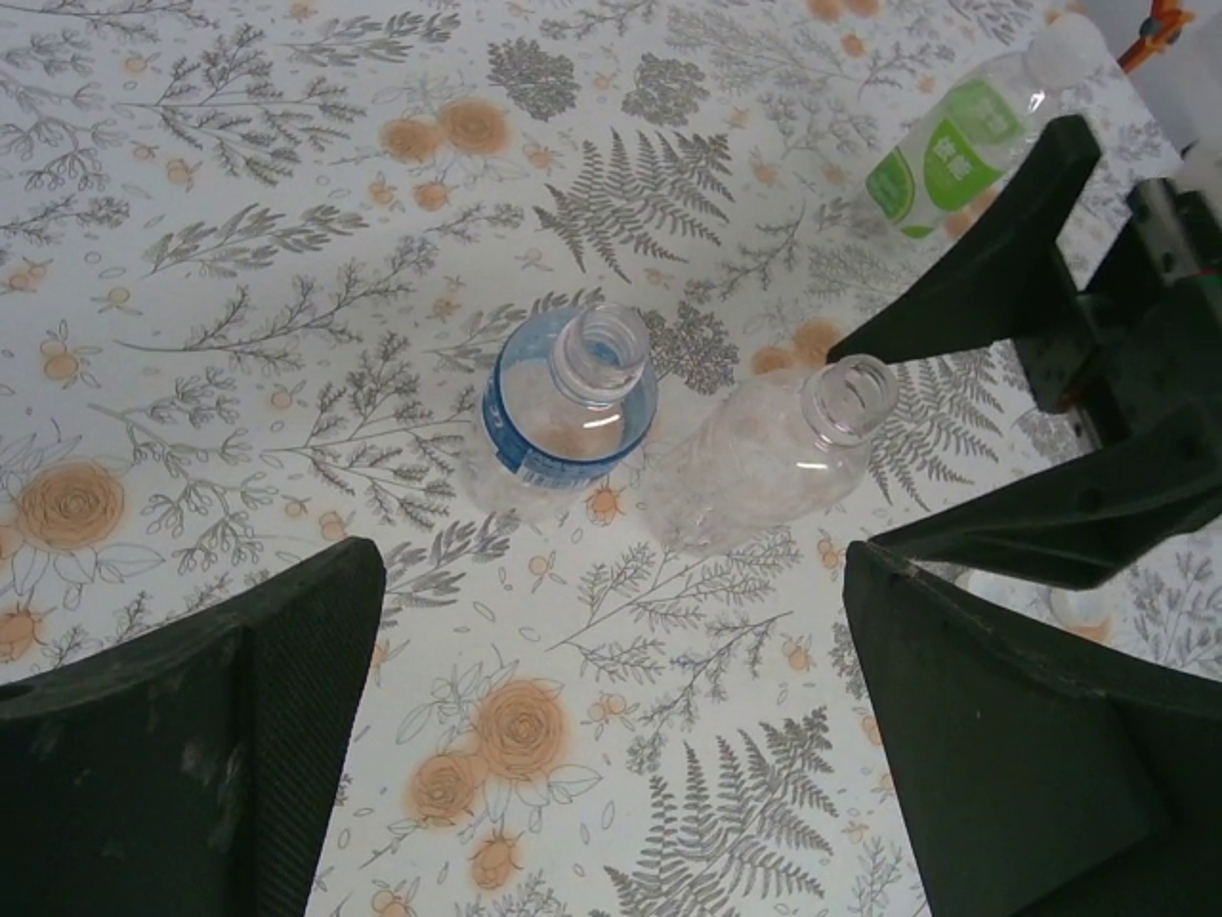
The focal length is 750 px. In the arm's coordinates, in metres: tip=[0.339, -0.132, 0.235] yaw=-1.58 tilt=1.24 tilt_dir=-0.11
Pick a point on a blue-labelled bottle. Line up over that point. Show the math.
Blue-labelled bottle: at (568, 400)
Going straight down, the gripper lands at: (475, 660)
Offset right in the image ≈ 0.011 m
Offset up in the image ≈ 0.077 m
Image right, in the arm's axes = (cos(yaw), sin(yaw)) = (cos(-1.58), sin(-1.58)) = (-0.009, -1.000)
Image up, in the arm's axes = (-sin(yaw), cos(yaw)) = (1.000, -0.009)
Move = offset right * image right + offset up * image up = 0.011 * (-0.009, -1.000) + 0.077 * (1.000, -0.009) = (0.077, -0.012) m
Target = tip + move = (0.339, -0.132) + (0.077, -0.012) = (0.416, -0.144) m
Distance to move = sqrt(0.077^2 + (-0.012)^2) = 0.078 m
Lined up before the move (within 0.02 m)? 0.078 >= 0.02, so no
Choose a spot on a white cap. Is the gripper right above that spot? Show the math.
White cap: at (1047, 58)
Going straight down, the gripper lands at: (475, 660)
Offset right in the image ≈ 0.261 m
Offset up in the image ≈ 0.302 m
Image right, in the arm's axes = (cos(yaw), sin(yaw)) = (cos(-1.58), sin(-1.58)) = (-0.009, -1.000)
Image up, in the arm's axes = (-sin(yaw), cos(yaw)) = (1.000, -0.009)
Move = offset right * image right + offset up * image up = 0.261 * (-0.009, -1.000) + 0.302 * (1.000, -0.009) = (0.300, -0.264) m
Target = tip + move = (0.339, -0.132) + (0.300, -0.264) = (0.639, -0.396) m
Distance to move = sqrt(0.300^2 + (-0.264)^2) = 0.400 m
Lined up (within 0.02 m)? 0.400 >= 0.02, so no
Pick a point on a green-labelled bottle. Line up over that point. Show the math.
Green-labelled bottle: at (967, 134)
Going straight down, the gripper lands at: (475, 660)
Offset right in the image ≈ 0.248 m
Offset up in the image ≈ 0.291 m
Image right, in the arm's axes = (cos(yaw), sin(yaw)) = (cos(-1.58), sin(-1.58)) = (-0.009, -1.000)
Image up, in the arm's axes = (-sin(yaw), cos(yaw)) = (1.000, -0.009)
Move = offset right * image right + offset up * image up = 0.248 * (-0.009, -1.000) + 0.291 * (1.000, -0.009) = (0.289, -0.251) m
Target = tip + move = (0.339, -0.132) + (0.289, -0.251) = (0.628, -0.383) m
Distance to move = sqrt(0.289^2 + (-0.251)^2) = 0.383 m
Lined up before the move (within 0.02 m)? 0.383 >= 0.02, so no
